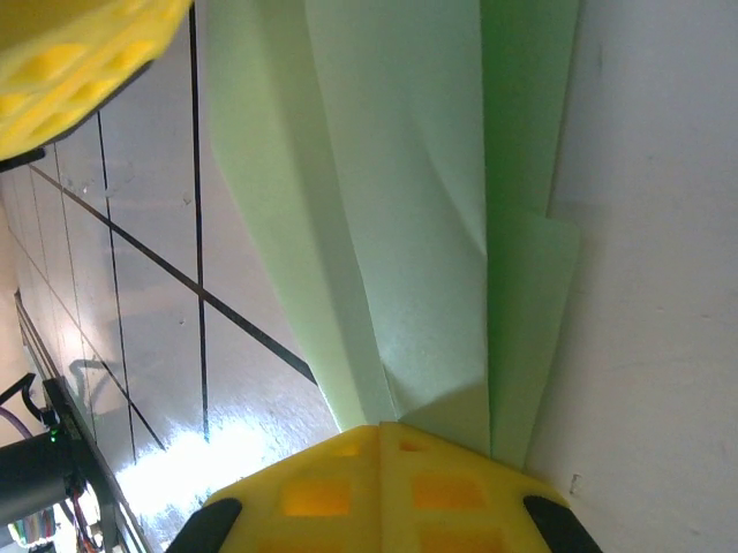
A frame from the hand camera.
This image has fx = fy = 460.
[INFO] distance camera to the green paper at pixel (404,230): 0.081m
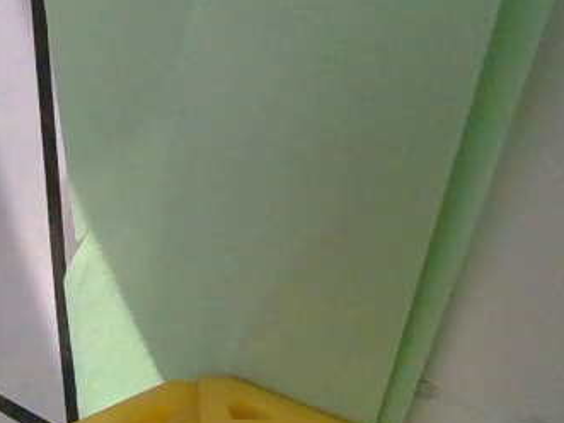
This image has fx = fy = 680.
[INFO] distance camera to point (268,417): 0.080m
